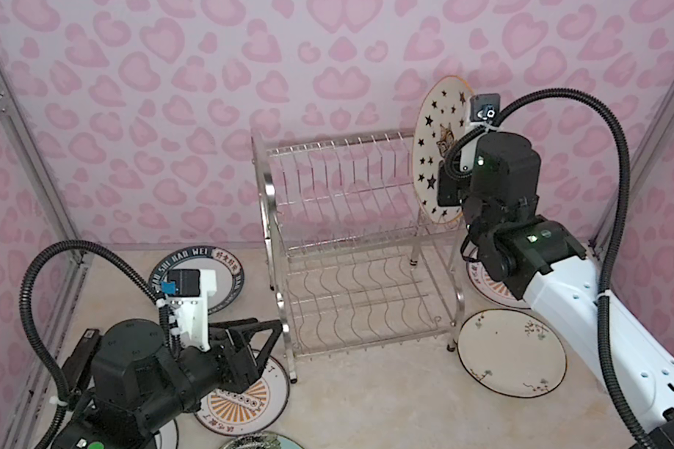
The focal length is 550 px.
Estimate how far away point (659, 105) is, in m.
1.01
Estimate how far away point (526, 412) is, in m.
0.97
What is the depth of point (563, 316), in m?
0.55
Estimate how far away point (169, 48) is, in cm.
93.4
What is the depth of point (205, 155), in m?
1.09
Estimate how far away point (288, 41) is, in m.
0.93
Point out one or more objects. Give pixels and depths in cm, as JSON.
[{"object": "orange sunburst plate near rack", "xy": [225, 411], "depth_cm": 96.7}, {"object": "white plate black rings", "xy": [167, 440], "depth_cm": 93.1}, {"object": "silver two-tier dish rack", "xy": [360, 257], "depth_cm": 113.9}, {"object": "white plate black text rim", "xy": [229, 272], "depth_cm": 117.2}]
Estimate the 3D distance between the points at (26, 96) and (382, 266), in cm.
73.7
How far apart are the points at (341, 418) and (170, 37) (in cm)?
71.2
